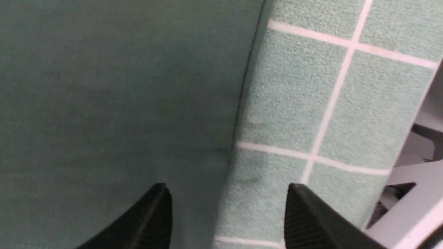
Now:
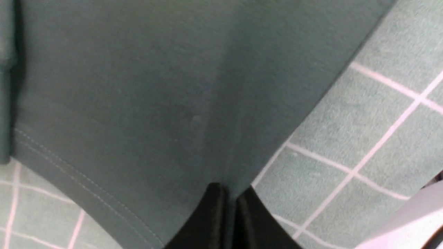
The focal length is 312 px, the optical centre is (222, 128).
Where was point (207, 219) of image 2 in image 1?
on the gripper
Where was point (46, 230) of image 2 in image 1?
out of view
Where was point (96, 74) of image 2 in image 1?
out of view
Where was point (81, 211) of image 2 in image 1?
out of view
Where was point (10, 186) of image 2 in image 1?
out of view
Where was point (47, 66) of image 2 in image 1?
out of view
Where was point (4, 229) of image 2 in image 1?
out of view
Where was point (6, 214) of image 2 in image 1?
out of view
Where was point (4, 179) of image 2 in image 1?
out of view
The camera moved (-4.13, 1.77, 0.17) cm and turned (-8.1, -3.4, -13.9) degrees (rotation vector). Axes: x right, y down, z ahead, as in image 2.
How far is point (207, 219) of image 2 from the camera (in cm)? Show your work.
Match in image 1: it moves with the camera, so can't triangulate
Depth ≈ 8.7 cm
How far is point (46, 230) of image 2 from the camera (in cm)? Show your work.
Match in image 1: out of view, so can't triangulate
Depth ≈ 19.2 cm
